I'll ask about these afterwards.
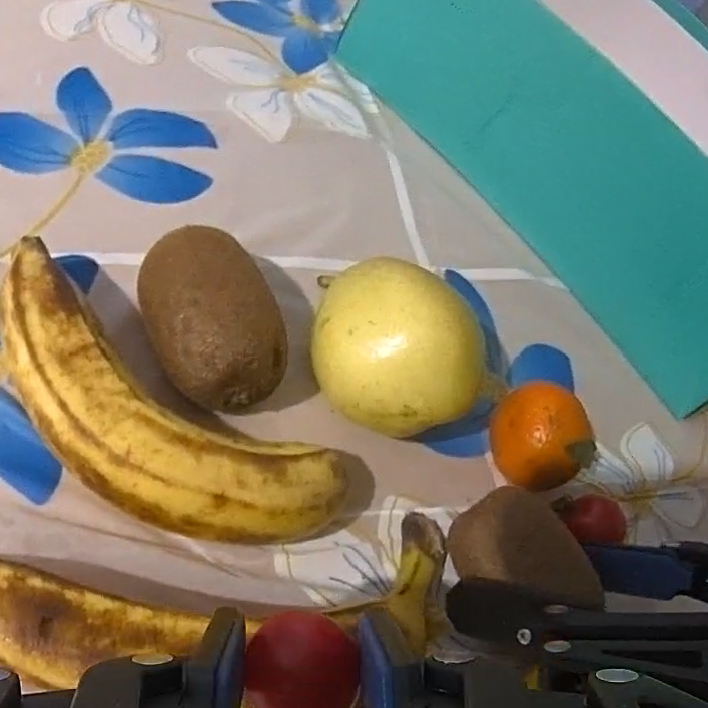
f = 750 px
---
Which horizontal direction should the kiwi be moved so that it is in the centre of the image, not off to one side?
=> Right.
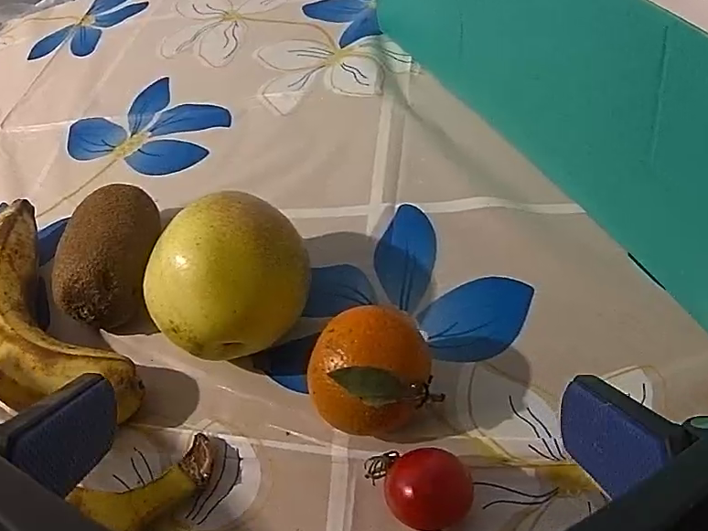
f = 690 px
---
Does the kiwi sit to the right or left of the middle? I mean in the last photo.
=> Left.
